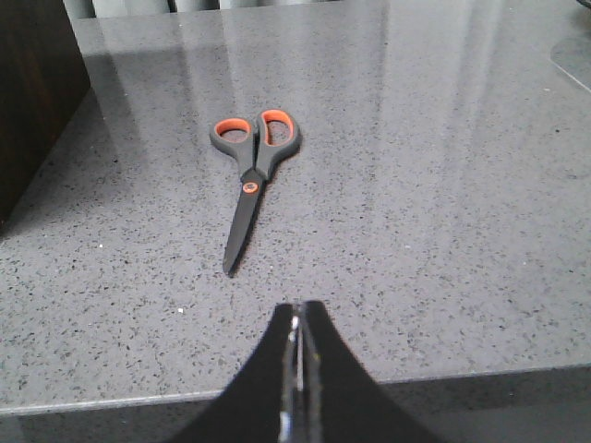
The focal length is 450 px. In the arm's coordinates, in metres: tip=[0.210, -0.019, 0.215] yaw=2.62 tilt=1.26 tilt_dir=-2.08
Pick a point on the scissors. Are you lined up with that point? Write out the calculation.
Scissors: at (249, 175)
Where the gripper would land if lowered straight down: below the picture
Offset right in the picture: about -0.040 m
Offset up in the picture: about 0.219 m
Picture right, in the arm's axes = (cos(yaw), sin(yaw)) = (cos(2.62), sin(2.62)) = (-0.867, 0.498)
Picture up, in the arm's axes = (-sin(yaw), cos(yaw)) = (-0.498, -0.867)
Move = offset right * picture right + offset up * picture up = -0.040 * (-0.867, 0.498) + 0.219 * (-0.498, -0.867) = (-0.074, -0.210) m
Goal = tip + move = (0.210, -0.019) + (-0.074, -0.210) = (0.136, -0.229) m
Distance to move = sqrt((-0.074)^2 + (-0.210)^2) = 0.223 m
Lined up (within 0.02 m)? 0.223 >= 0.02, so no
